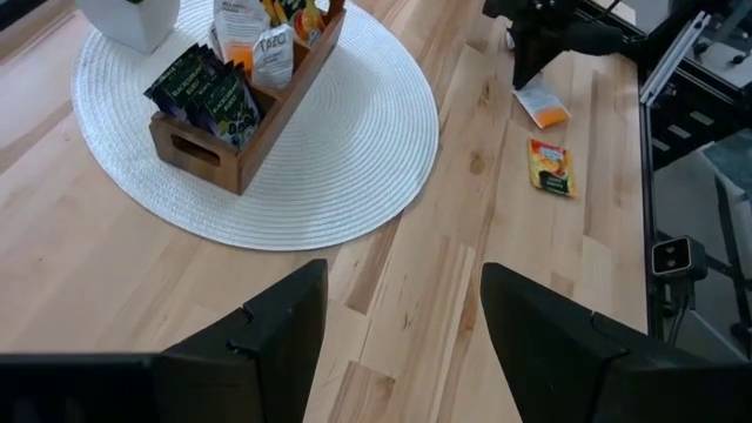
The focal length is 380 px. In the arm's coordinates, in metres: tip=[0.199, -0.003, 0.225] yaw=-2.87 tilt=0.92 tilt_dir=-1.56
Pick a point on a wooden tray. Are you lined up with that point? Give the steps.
Wooden tray: at (226, 165)
Spot straight below the gripper: (299, 379)
Gap right in the picture: about -0.084 m
Gap up in the picture: about 0.156 m
Picture right, in the arm's axes = (cos(yaw), sin(yaw)) = (cos(-2.87), sin(-2.87)) = (-0.963, -0.268)
Picture up, in the arm's axes = (-sin(yaw), cos(yaw)) = (0.268, -0.963)
Move = gap right * picture right + gap up * picture up = -0.084 * (-0.963, -0.268) + 0.156 * (0.268, -0.963) = (0.123, -0.128) m
New position = tip + move = (0.199, -0.003) + (0.123, -0.128) = (0.322, -0.131) m
Distance to move = sqrt(0.123^2 + (-0.128)^2) = 0.178 m
Lined up (within 0.02 m)? 0.178 >= 0.02, so no
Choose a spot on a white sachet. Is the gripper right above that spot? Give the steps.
White sachet: at (273, 48)
Spot straight below the gripper: (299, 379)
Gap right in the picture: about -0.065 m
Gap up in the picture: about 0.267 m
Picture right, in the arm's axes = (cos(yaw), sin(yaw)) = (cos(-2.87), sin(-2.87)) = (-0.963, -0.268)
Picture up, in the arm's axes = (-sin(yaw), cos(yaw)) = (0.268, -0.963)
Move = gap right * picture right + gap up * picture up = -0.065 * (-0.963, -0.268) + 0.267 * (0.268, -0.963) = (0.134, -0.240) m
New position = tip + move = (0.199, -0.003) + (0.134, -0.240) = (0.333, -0.243) m
Distance to move = sqrt(0.134^2 + (-0.240)^2) = 0.275 m
Lined up (within 0.02 m)? 0.275 >= 0.02, so no
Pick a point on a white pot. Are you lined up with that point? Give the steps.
White pot: at (134, 24)
Spot straight below the gripper: (299, 379)
Gap right in the picture: about -0.187 m
Gap up in the picture: about 0.280 m
Picture right, in the arm's axes = (cos(yaw), sin(yaw)) = (cos(-2.87), sin(-2.87)) = (-0.963, -0.268)
Picture up, in the arm's axes = (-sin(yaw), cos(yaw)) = (0.268, -0.963)
Move = gap right * picture right + gap up * picture up = -0.187 * (-0.963, -0.268) + 0.280 * (0.268, -0.963) = (0.255, -0.220) m
New position = tip + move = (0.199, -0.003) + (0.255, -0.220) = (0.454, -0.223) m
Distance to move = sqrt(0.255^2 + (-0.220)^2) = 0.337 m
Lined up (within 0.02 m)? 0.337 >= 0.02, so no
